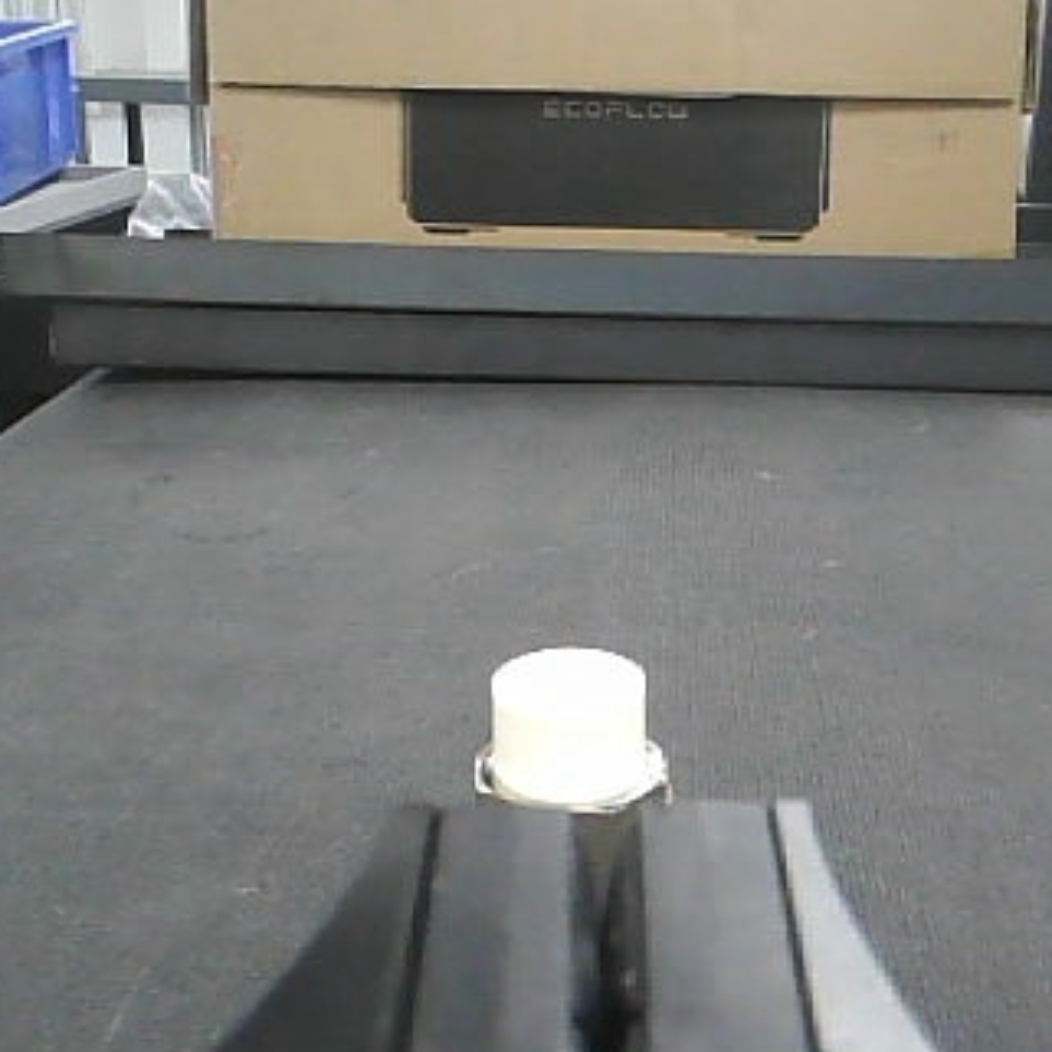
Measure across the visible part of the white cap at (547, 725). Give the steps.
Real span ~ 3.4 cm
Endpoints: (488, 719), (651, 737)
Span in the image = sqrt((651 - 488)**2 + (737 - 719)**2) = 164 px
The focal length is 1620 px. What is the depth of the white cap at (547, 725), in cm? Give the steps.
Depth = focal length * real span / span in the image = 1620 * 3.4 / 164 = 33.6 cm
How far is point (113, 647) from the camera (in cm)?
56.5
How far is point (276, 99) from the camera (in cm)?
88.9
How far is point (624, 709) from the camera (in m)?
0.33
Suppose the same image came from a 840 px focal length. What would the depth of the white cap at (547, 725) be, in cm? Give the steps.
Depth = focal length * real span / span in the image = 840 * 3.4 / 164 = 17.4 cm
